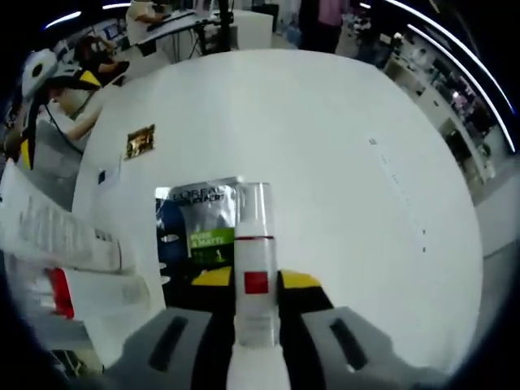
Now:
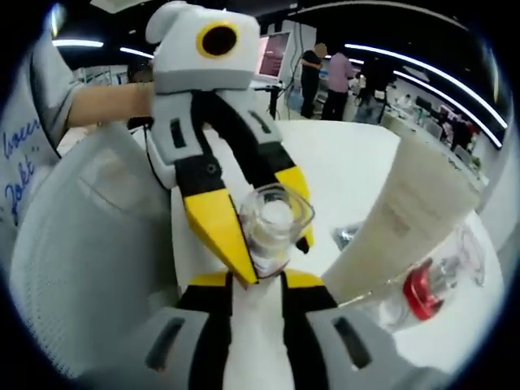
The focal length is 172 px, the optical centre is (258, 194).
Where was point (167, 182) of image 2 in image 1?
moved
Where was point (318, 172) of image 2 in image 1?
[195, 112]
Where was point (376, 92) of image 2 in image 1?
[382, 35]
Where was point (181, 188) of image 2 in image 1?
moved
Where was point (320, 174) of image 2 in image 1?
[197, 114]
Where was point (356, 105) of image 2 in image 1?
[357, 44]
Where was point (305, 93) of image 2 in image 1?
[301, 27]
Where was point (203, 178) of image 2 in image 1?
moved
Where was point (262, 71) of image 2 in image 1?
[202, 8]
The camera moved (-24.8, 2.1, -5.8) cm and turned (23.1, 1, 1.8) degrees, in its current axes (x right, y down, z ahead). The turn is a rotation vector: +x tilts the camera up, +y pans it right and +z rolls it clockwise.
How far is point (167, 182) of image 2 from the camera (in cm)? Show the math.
Match in image 1: it moved, so can't triangulate
Estimated depth ≈ 8.3 cm
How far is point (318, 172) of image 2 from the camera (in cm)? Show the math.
Match in image 1: (195, 112)
Lens distortion: too large to triangulate
Estimated depth ≈ 35.5 cm
